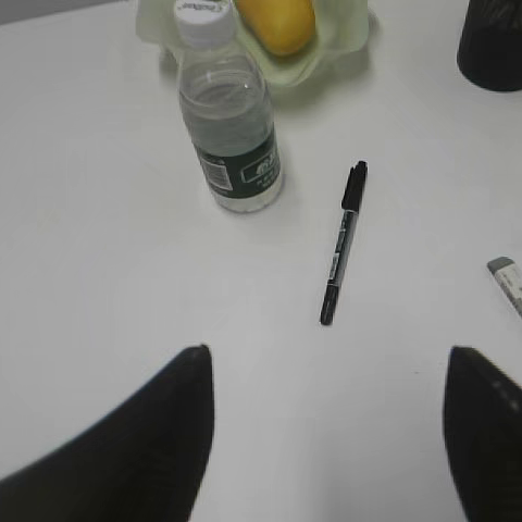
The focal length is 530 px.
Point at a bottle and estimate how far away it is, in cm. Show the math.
Pixel: (224, 95)
Opposite edges: (182, 110), (269, 97)
Apparent span = √((269 − 182)² + (110 − 97)²) = 88 px
Physical span ≈ 5.5 cm
Distance = focal length × physical span / apparent span = 530 × 5.5 / 88 = 33.1 cm
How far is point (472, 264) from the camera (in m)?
0.394
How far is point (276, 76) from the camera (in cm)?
47.1
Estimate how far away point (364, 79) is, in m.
0.490
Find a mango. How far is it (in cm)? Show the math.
Pixel: (283, 24)
Opposite edges: (250, 28), (314, 28)
Apparent span = 314 − 250 = 64 px
Physical span ≈ 5.9 cm
Distance = focal length × physical span / apparent span = 530 × 5.9 / 64 = 48.9 cm
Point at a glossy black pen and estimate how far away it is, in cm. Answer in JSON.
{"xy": [357, 174], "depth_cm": 42.5}
